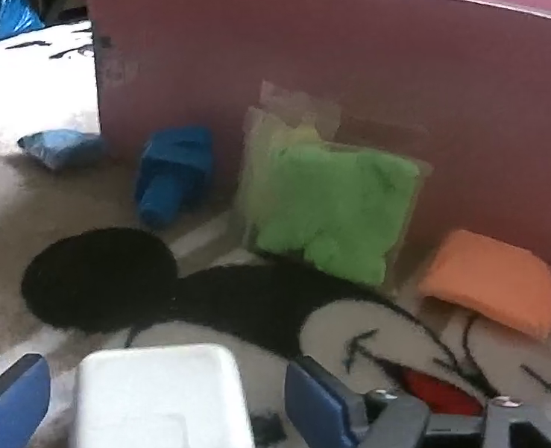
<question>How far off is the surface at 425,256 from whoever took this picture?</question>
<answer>23 cm</answer>
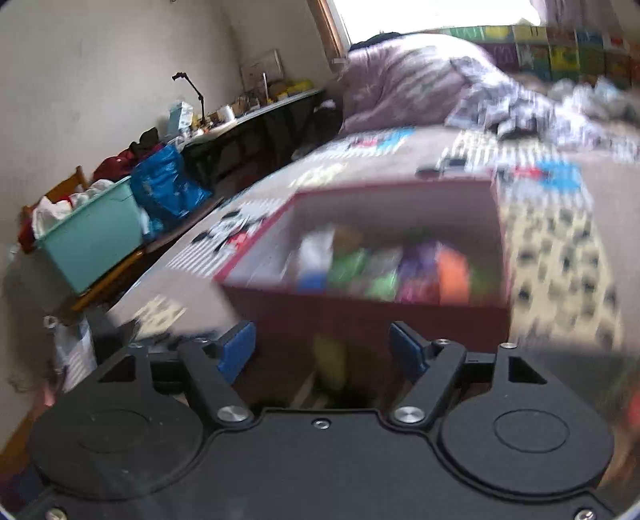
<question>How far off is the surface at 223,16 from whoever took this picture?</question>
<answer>157 cm</answer>
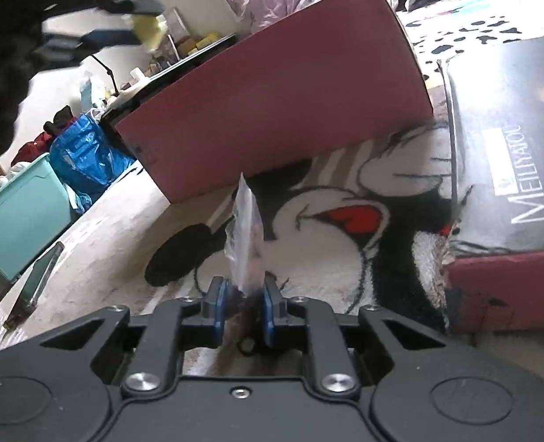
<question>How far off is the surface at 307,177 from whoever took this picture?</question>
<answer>23 cm</answer>
